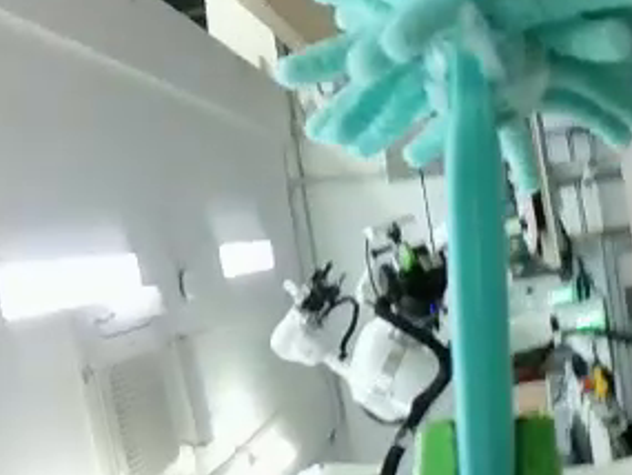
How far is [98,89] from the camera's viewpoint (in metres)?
3.462

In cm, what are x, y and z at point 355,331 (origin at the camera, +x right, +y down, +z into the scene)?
(6.0, 14.5, 122.0)

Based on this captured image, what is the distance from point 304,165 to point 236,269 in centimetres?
186.3

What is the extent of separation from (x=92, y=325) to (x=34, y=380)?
19.34 inches

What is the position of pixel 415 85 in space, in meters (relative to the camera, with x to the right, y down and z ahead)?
(0.018, -0.028, 0.145)

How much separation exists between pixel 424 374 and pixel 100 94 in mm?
2725

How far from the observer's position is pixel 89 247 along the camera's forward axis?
3168mm

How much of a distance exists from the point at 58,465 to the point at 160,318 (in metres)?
1.150

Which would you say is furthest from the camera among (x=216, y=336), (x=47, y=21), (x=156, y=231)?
(x=216, y=336)

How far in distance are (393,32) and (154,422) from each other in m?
3.427

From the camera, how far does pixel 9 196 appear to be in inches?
106.03

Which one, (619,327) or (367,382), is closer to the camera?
(367,382)

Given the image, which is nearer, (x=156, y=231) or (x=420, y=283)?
(x=420, y=283)

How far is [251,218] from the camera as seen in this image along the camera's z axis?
522.2cm

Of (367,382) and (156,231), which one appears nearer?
(367,382)

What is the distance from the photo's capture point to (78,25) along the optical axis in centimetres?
330.1

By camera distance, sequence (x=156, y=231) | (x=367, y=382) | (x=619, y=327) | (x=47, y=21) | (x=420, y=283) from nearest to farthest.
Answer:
(x=420, y=283) < (x=367, y=382) < (x=619, y=327) < (x=47, y=21) < (x=156, y=231)

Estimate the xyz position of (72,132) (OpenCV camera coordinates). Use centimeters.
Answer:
(-101.5, -42.9, 318.5)

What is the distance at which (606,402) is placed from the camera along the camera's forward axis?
237.5 centimetres

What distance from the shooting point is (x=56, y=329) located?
2813 millimetres

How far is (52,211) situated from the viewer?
115.58 inches

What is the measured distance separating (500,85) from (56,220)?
301.2 centimetres

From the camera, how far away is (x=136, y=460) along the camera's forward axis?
3.148m
